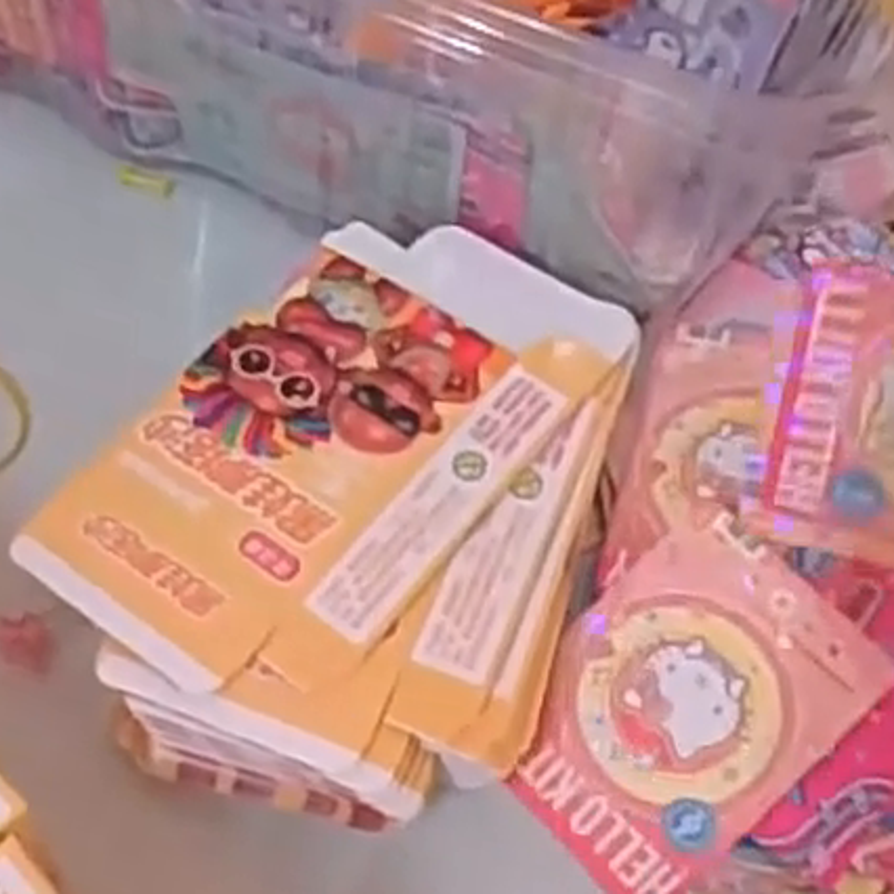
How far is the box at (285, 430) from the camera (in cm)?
35.2
